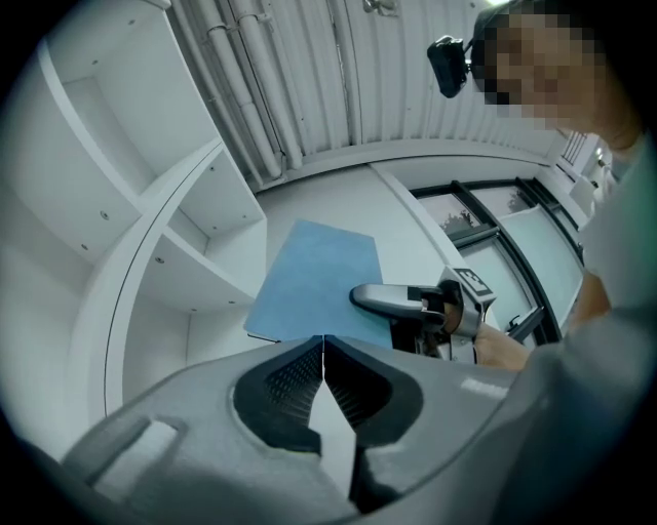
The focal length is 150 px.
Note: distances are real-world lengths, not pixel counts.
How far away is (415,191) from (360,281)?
1.760 meters

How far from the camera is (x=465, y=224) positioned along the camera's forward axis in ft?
4.033

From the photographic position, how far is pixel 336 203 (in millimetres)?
1038

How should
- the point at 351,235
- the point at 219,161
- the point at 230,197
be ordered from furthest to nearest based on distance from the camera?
the point at 230,197, the point at 219,161, the point at 351,235

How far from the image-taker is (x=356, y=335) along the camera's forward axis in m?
0.144

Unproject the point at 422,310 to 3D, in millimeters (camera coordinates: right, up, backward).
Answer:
(100, -52, -143)

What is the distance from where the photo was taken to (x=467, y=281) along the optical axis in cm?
15.2

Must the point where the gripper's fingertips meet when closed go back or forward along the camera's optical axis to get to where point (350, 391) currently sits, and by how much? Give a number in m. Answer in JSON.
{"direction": "back", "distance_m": 0.034}

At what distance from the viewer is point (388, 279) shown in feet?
2.247

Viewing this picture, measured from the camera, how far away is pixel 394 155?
121.4cm

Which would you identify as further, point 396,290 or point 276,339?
point 396,290

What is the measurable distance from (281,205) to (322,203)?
32.4 cm

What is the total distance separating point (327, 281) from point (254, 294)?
0.746ft

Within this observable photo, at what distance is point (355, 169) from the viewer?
4.186ft

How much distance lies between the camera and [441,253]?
2.311 ft

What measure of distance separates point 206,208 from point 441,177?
210.7 centimetres

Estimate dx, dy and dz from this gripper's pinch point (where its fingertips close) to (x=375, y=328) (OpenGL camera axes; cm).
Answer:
(4.3, -1.9, -4.3)

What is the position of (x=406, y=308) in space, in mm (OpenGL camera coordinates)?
(82, -50, -148)

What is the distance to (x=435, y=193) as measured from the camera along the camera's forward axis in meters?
1.488

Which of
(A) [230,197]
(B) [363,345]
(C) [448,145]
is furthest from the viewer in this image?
(C) [448,145]

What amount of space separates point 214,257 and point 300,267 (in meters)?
0.438

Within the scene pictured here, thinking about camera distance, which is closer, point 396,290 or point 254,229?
point 396,290

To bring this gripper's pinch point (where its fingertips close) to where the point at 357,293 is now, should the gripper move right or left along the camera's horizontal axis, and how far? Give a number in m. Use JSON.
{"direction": "right", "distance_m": 0.026}

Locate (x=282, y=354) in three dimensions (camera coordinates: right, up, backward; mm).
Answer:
(-24, -52, -76)

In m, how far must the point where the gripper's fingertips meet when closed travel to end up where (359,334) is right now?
0.048

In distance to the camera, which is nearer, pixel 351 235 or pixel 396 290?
pixel 396 290

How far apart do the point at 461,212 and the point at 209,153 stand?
6.653 feet
